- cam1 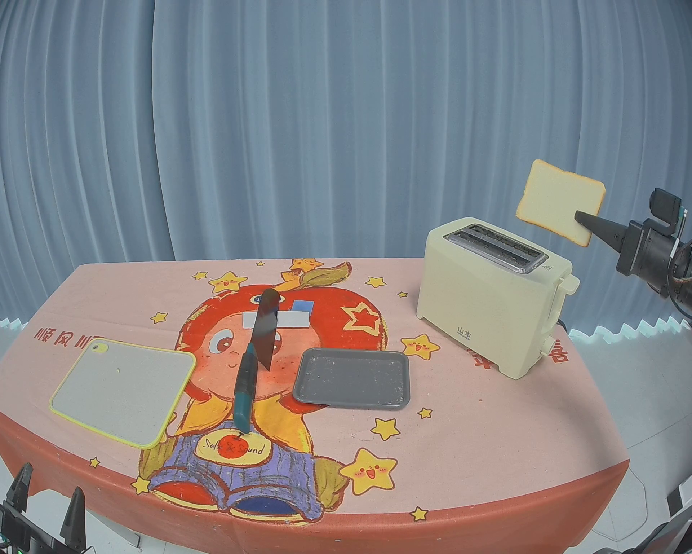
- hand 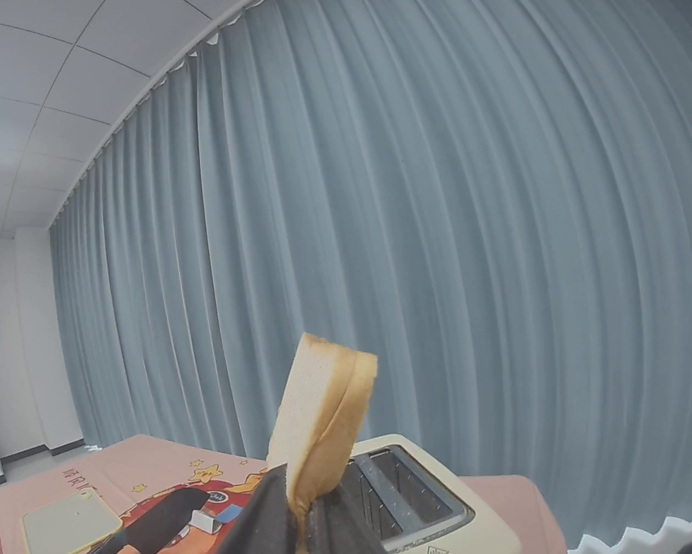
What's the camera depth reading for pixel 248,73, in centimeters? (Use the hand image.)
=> 124.6 cm
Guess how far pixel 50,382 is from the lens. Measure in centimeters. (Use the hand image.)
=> 212.9 cm
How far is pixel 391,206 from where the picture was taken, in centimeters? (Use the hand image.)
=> 98.2 cm
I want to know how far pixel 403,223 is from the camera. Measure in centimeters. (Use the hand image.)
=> 97.1 cm
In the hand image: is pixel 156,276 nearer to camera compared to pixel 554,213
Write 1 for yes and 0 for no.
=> 0
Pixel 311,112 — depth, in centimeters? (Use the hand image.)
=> 110.2 cm
